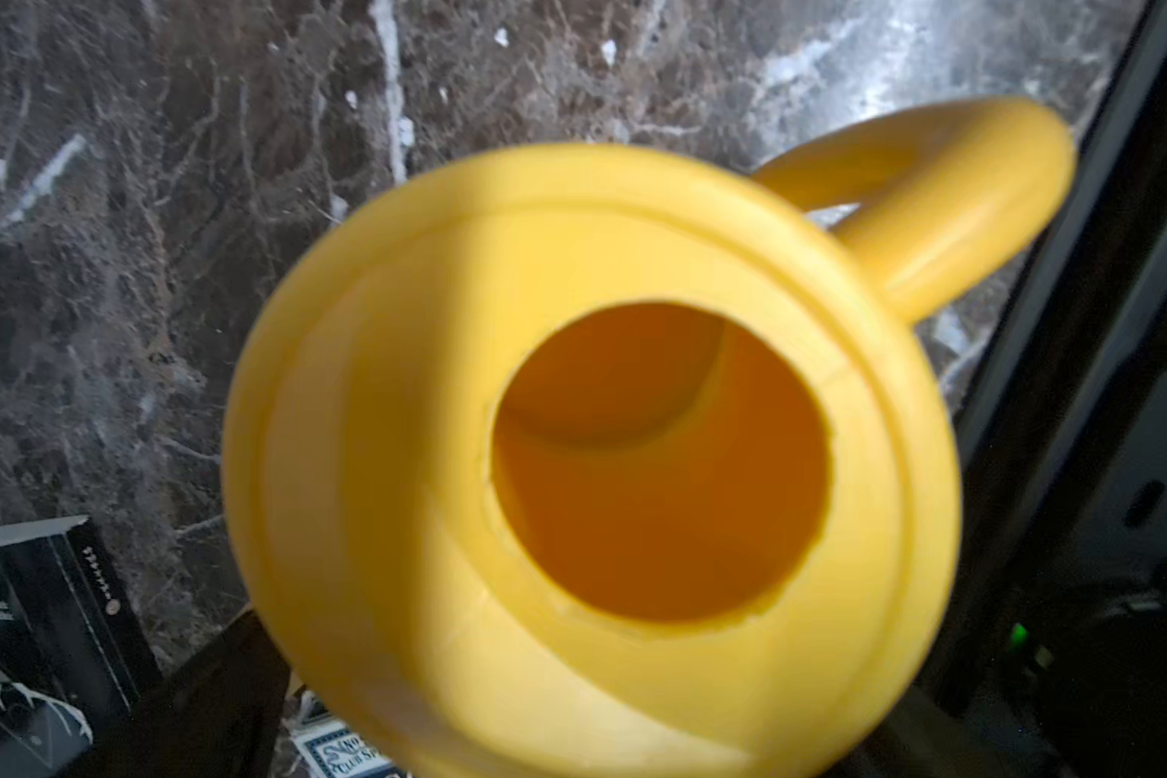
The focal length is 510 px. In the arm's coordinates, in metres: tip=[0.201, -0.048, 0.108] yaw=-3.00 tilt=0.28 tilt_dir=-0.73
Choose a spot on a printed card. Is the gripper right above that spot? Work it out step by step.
Printed card: at (365, 776)
Where the gripper would land: (579, 414)
Gap right in the picture ~ -0.090 m
Gap up in the picture ~ -0.163 m
Picture right, in the arm's axes = (cos(yaw), sin(yaw)) = (cos(-3.00), sin(-3.00)) = (-0.990, -0.141)
Picture up, in the arm's axes = (-sin(yaw), cos(yaw)) = (0.141, -0.990)
Move = gap right * picture right + gap up * picture up = -0.090 * (-0.990, -0.141) + (-0.163) * (0.141, -0.990) = (0.066, 0.174) m
Target = tip + move = (0.201, -0.048) + (0.066, 0.174) = (0.267, 0.126) m
Distance to move = sqrt(0.066**2 + 0.174**2) = 0.186 m
Lined up (within 0.02 m)? 0.186 >= 0.02, so no
